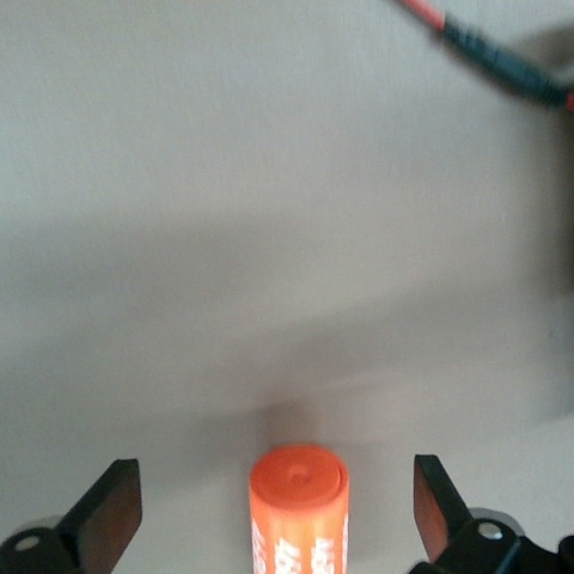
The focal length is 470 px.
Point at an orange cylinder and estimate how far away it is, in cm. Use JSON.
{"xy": [298, 516], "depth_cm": 19.9}
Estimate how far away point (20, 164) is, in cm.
17.7
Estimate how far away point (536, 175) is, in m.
0.20
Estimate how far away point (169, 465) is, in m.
0.23
